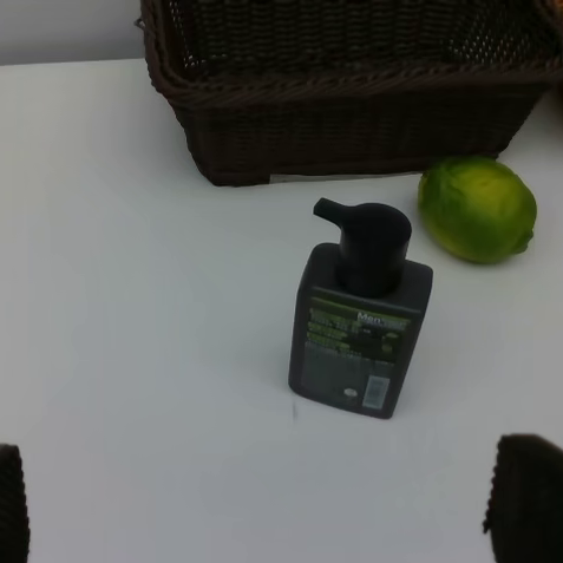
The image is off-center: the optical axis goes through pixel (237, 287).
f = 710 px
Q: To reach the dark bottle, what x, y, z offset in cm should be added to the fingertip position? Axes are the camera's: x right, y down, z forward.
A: [5.8, -2.6, 22.2]
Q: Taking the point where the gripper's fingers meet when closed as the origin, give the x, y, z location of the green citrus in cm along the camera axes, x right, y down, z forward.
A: [15.1, -8.0, 33.6]
